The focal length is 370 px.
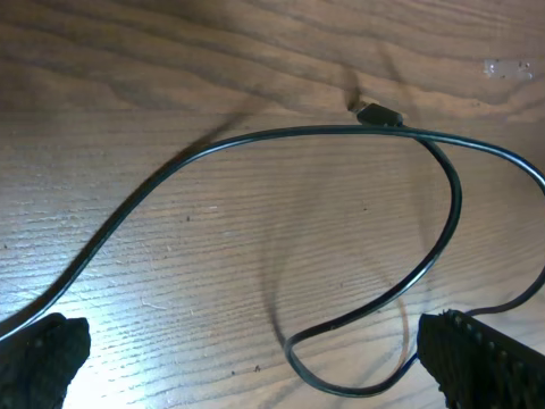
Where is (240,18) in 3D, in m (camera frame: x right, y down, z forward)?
(-0.018, -0.100, 0.198)

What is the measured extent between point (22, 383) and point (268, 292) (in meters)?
0.170

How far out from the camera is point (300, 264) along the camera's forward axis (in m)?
0.244

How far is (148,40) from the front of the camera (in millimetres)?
174

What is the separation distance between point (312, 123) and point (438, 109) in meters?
0.128

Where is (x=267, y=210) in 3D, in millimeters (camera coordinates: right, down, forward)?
(-3, 4, 224)

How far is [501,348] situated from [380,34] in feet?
0.770

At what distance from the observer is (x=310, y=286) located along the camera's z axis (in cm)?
25.2

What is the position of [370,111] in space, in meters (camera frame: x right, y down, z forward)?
(0.063, -0.060, 0.241)

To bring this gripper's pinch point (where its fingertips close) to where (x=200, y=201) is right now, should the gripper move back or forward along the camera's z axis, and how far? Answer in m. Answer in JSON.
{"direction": "forward", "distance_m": 0.105}

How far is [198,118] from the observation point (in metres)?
0.193

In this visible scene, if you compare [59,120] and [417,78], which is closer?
[59,120]

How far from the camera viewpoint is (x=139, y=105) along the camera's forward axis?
0.577 feet

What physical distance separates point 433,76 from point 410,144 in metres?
0.057

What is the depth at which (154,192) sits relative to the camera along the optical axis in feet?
0.610

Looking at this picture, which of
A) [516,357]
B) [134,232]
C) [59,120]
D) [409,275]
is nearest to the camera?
[516,357]

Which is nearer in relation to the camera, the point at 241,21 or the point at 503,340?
the point at 503,340

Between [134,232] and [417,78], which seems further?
[417,78]

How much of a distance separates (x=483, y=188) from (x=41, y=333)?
1.211ft

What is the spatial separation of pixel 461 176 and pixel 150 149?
0.881ft

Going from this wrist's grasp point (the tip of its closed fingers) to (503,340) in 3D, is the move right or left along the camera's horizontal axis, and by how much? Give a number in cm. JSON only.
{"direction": "right", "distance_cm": 5.1}

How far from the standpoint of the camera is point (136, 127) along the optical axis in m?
0.177

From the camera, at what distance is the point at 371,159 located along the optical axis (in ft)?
0.873

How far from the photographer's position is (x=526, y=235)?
0.409m

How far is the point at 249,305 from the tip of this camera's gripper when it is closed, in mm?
134

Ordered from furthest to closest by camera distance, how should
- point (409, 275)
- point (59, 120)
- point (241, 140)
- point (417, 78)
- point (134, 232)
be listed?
1. point (409, 275)
2. point (417, 78)
3. point (241, 140)
4. point (134, 232)
5. point (59, 120)

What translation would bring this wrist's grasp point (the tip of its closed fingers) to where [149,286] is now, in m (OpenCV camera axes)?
(-0.060, 0.009, 0.096)
